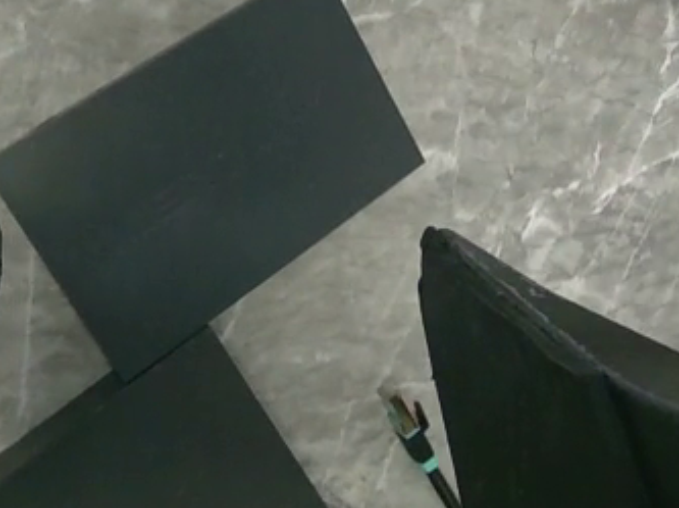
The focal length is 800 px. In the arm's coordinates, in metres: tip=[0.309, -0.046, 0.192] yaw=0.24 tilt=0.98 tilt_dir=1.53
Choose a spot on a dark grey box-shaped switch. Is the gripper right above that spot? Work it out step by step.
Dark grey box-shaped switch: at (164, 196)
Where the gripper would land: (62, 210)
Gap right in the image ≈ 0.039 m
Gap up in the image ≈ 0.006 m
Image right, in the arm's axes = (cos(yaw), sin(yaw)) = (cos(0.24), sin(0.24)) = (0.971, 0.238)
Image up, in the arm's axes = (-sin(yaw), cos(yaw)) = (-0.238, 0.971)
Move = gap right × image right + gap up × image up = 0.039 × (0.971, 0.238) + 0.006 × (-0.238, 0.971) = (0.036, 0.015) m
Goal = tip + move = (0.309, -0.046) + (0.036, 0.015) = (0.345, -0.031) m
Length of the move = √(0.036² + 0.015²) = 0.039 m
Lined up (within 0.02 m)? 0.039 ≥ 0.02, so no
